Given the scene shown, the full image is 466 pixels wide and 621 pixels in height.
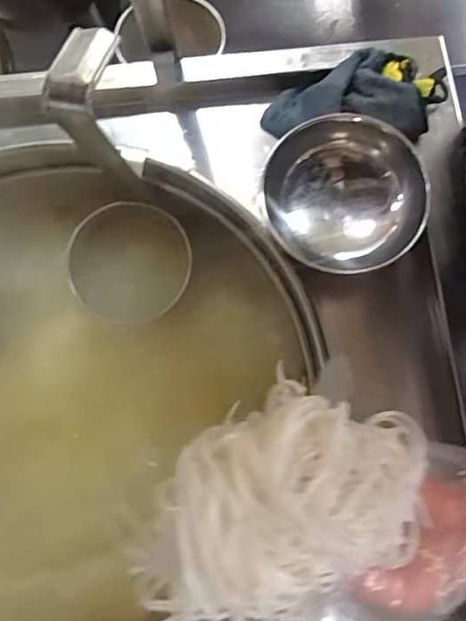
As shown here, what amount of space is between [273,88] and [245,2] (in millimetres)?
898

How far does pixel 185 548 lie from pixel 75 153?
17.17 inches

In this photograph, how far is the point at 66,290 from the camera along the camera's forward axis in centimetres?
65.9

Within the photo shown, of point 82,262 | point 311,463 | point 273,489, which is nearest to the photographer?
point 273,489

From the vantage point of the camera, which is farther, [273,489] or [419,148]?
[419,148]

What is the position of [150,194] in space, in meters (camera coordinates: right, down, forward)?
(-0.087, -0.125, 0.580)

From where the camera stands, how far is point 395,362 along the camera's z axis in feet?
1.841

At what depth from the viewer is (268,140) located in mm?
571

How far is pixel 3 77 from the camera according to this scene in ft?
1.854

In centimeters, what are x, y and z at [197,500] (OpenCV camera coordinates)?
(-1.4, 7.9, 24.3)

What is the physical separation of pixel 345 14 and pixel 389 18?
11.5cm

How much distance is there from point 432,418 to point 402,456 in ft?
0.846

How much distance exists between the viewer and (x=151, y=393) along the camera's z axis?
588mm

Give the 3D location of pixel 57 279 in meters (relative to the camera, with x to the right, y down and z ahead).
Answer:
(-0.203, -0.039, 0.658)

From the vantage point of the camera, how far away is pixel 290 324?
2.025 feet

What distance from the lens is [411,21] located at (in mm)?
1278

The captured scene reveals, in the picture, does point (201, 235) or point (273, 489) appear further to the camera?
point (201, 235)

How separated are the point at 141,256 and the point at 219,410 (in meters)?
0.183

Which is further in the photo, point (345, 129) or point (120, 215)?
point (120, 215)

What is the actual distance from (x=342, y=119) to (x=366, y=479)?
0.364 m

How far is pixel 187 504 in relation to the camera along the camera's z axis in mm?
243

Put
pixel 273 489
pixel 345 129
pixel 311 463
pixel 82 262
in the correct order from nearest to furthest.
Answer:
1. pixel 273 489
2. pixel 311 463
3. pixel 345 129
4. pixel 82 262

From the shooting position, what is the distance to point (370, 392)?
55.5cm
